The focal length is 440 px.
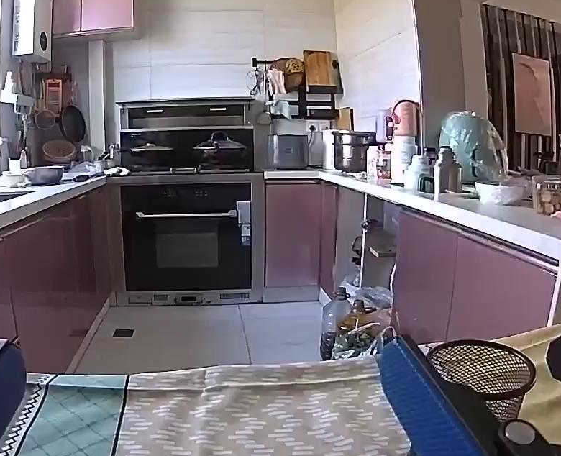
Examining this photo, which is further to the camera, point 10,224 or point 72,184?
point 72,184

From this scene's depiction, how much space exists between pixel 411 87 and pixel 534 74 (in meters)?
2.278

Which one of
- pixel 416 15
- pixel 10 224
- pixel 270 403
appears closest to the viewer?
pixel 270 403

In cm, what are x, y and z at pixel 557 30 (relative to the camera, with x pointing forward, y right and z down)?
(348.5, 288.7, -189.3)

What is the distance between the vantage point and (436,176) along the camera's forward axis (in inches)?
59.71

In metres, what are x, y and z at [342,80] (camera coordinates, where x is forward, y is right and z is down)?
(2.995, 0.463, -1.030)

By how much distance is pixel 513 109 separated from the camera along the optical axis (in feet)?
11.150

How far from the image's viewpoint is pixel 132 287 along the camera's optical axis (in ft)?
8.288

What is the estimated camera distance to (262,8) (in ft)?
9.448

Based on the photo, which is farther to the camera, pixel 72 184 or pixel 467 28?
pixel 467 28

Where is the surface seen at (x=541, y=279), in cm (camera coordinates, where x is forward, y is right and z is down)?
(80.2, 55.0, 10.7)

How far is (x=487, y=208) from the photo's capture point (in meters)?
1.104

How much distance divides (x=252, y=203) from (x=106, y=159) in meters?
1.012

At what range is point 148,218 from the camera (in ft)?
8.017

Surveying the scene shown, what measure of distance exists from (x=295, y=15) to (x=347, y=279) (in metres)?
1.921

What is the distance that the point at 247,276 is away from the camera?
263.8 centimetres

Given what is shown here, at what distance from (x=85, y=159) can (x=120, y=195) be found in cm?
51.1

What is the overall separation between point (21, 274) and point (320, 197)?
5.861 feet

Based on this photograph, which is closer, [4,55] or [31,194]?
[31,194]

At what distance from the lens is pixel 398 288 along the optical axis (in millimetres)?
1586

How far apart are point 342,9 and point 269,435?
3004 millimetres

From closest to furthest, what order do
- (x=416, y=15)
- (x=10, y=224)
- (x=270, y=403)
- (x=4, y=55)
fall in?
(x=270, y=403) < (x=10, y=224) < (x=416, y=15) < (x=4, y=55)

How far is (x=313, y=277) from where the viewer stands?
2719 mm
